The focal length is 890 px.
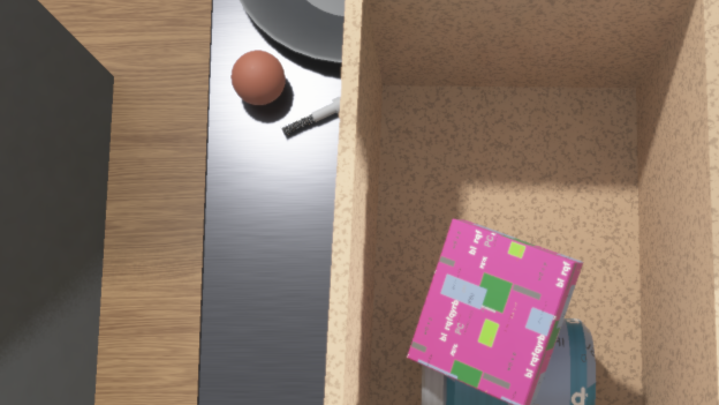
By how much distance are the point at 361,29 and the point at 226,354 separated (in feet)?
0.857

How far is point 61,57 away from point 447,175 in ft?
2.412

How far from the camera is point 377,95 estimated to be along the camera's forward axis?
24.00 inches

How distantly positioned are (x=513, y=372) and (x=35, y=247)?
30.39 inches

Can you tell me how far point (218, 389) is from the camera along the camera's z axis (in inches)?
24.42

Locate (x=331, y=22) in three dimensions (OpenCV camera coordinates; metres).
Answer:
(-0.021, -0.134, 0.665)

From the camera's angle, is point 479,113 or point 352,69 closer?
point 352,69

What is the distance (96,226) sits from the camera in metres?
1.289

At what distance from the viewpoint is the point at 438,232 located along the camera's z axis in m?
0.627

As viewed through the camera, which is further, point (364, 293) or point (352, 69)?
point (364, 293)

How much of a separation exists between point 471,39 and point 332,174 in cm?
14.7

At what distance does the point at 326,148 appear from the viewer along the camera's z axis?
651 millimetres

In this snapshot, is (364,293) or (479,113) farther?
(479,113)

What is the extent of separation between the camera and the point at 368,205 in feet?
1.835

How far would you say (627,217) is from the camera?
2.027 ft

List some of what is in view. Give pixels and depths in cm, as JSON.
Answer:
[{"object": "box", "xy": [494, 312], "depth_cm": 49.8}, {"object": "bolt", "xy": [313, 117], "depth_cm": 64.7}, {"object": "ball", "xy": [258, 77], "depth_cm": 62.7}]

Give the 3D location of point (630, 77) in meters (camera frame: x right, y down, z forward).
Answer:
(0.188, -0.086, 0.618)

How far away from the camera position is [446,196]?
632 mm
